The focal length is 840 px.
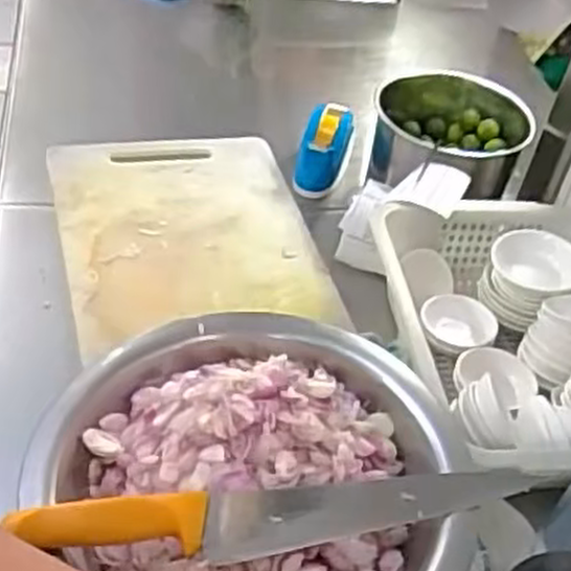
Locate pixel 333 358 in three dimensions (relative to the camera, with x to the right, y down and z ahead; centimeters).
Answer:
(3.8, 6.0, 67.5)

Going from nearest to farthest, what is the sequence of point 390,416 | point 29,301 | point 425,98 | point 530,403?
point 390,416 → point 530,403 → point 29,301 → point 425,98

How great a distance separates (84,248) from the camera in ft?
2.801

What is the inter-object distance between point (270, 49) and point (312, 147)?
540 mm

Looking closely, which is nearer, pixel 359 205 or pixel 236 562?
pixel 236 562

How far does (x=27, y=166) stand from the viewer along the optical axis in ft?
4.438

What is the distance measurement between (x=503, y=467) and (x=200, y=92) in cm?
96.9

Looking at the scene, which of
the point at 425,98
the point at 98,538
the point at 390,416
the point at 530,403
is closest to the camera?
the point at 98,538

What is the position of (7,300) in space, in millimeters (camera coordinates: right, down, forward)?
(-267, 16, 802)

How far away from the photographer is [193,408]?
0.605 metres

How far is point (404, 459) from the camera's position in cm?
63.5

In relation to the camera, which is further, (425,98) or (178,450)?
(425,98)

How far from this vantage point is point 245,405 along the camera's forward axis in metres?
0.592

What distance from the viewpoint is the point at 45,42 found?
1356 mm

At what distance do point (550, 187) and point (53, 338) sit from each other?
0.542m

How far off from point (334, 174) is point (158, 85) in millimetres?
552

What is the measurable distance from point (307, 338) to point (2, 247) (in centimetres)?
35.2

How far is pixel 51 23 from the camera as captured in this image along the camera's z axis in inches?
53.06

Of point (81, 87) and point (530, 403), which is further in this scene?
point (81, 87)

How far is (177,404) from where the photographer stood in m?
0.618

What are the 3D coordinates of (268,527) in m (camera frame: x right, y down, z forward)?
(-0.012, 0.162, 0.548)

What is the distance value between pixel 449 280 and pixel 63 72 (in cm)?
83.0

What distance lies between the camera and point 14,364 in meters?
0.800
